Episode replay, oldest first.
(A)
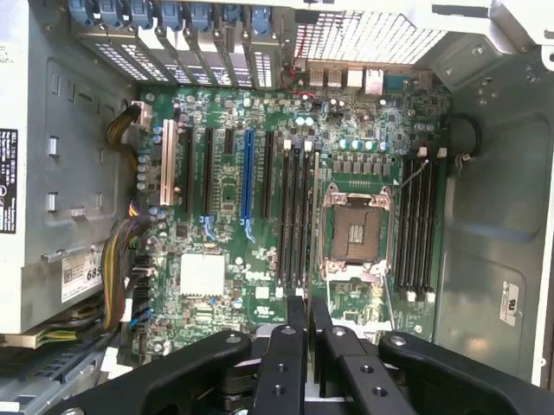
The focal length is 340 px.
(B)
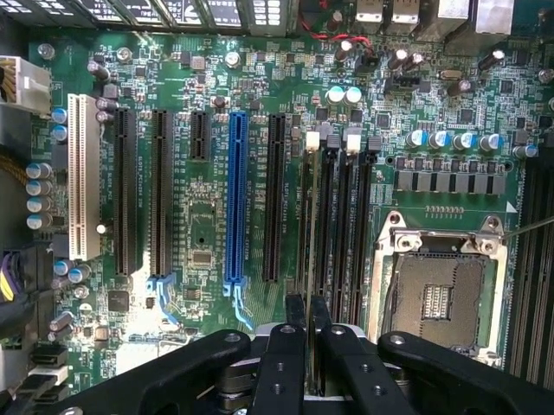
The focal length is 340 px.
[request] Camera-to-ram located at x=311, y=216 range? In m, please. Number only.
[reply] 0.181
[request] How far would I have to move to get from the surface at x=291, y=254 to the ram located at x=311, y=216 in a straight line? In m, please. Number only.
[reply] 0.026
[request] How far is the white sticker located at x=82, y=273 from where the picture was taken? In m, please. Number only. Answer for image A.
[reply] 0.276
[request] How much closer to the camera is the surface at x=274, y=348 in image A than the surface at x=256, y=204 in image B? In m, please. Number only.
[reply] 0.088
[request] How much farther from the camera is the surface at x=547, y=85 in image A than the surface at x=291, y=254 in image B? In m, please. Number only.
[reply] 0.037
